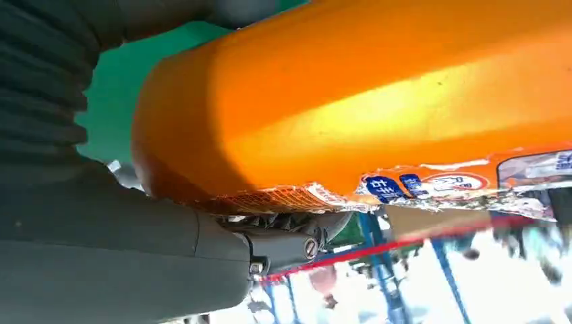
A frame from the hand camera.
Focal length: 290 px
* **camera-to-pixel [558, 230] distance:** 3.13 meters
